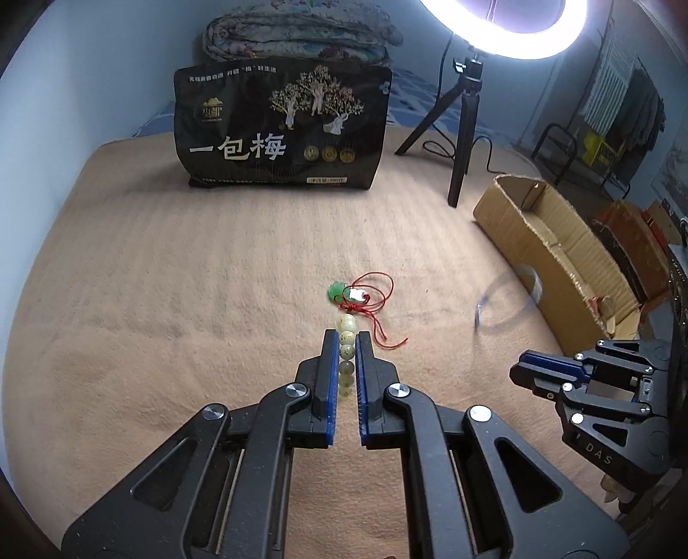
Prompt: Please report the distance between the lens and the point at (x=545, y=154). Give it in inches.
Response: About 65.0 in

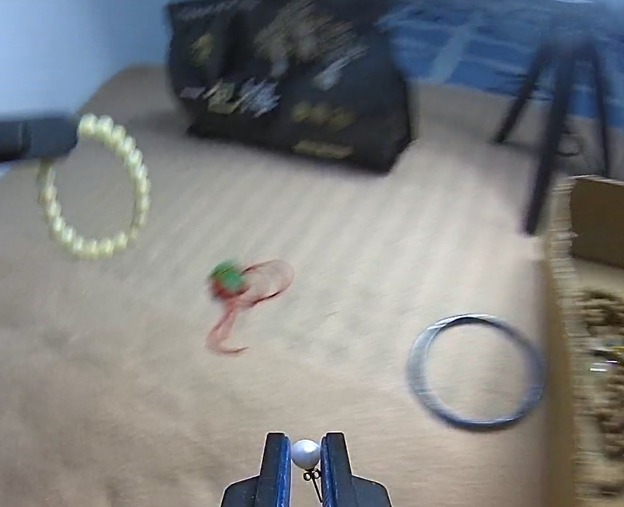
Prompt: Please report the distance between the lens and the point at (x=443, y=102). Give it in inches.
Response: About 17.4 in

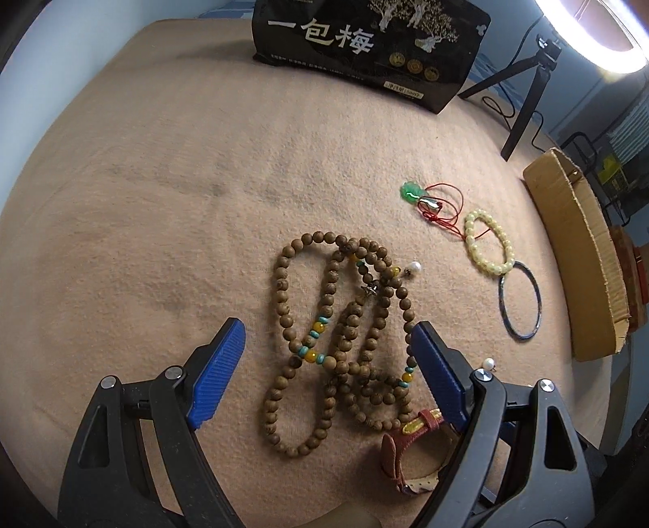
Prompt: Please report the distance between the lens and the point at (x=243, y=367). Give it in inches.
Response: About 4.4 in

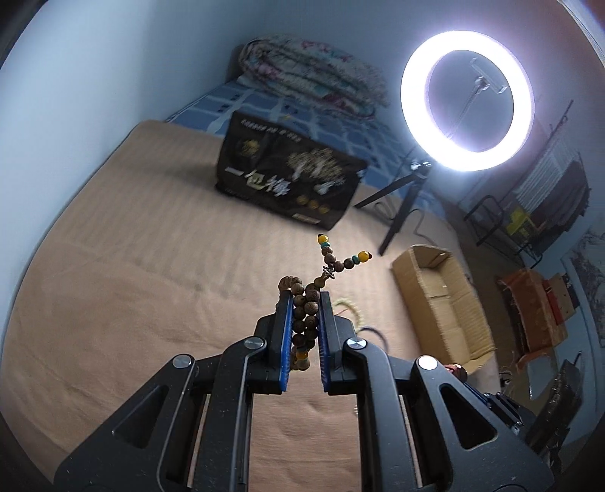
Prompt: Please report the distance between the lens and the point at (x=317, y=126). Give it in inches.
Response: About 31.9 in

